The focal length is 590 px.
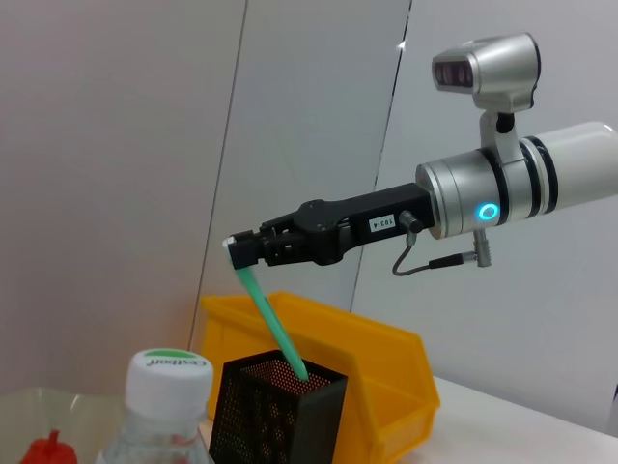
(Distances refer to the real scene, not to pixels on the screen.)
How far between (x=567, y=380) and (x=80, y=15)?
0.78 metres

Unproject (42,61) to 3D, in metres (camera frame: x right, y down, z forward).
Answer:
(-0.184, -0.123, 0.421)

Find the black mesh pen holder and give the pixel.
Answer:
(275, 415)

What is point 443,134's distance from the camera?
3.036ft

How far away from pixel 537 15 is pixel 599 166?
0.55 m

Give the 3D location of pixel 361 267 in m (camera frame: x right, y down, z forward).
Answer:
(0.099, 0.055, 0.983)

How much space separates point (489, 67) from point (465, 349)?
0.63m

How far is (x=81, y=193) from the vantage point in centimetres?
47.1

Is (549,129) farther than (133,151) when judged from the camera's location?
Yes

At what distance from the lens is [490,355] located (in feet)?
2.94

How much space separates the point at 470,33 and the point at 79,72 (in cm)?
65.4

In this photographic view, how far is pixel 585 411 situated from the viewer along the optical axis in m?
0.84

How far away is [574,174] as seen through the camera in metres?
0.41

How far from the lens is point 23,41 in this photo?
0.41 metres

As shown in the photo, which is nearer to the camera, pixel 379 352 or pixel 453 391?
pixel 379 352

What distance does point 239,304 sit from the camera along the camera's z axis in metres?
0.62

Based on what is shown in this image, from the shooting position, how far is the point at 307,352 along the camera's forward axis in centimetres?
51.5

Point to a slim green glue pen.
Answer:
[272,324]
